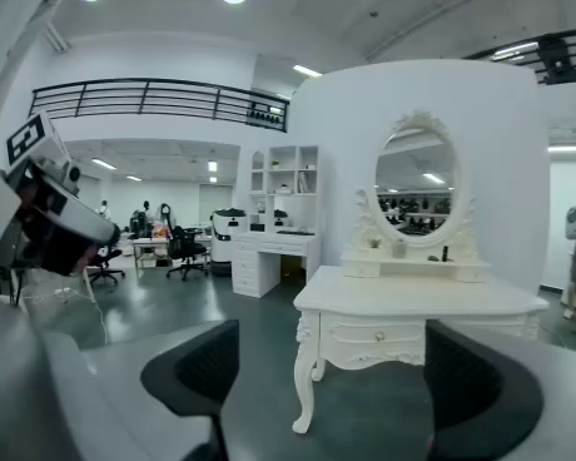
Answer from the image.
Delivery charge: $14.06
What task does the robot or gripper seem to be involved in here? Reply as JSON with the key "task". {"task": "approaching a piece of furniture with an open, empty gripper"}
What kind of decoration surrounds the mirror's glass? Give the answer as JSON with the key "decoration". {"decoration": "ornate carved scrollwork"}
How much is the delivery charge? The delivery charge is $14.06.
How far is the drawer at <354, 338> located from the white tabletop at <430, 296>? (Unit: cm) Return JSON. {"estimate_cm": 32.0}
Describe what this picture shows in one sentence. A wide-angle view past two dark gripper fingers shows an ornate white dressing table with a mirror, a white desk with shelves behind it, and a large workspace with office chairs and a railed upper level.
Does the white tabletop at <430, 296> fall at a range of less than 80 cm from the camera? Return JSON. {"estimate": true}
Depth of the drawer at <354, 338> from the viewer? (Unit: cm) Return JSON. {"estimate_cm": 52.7}
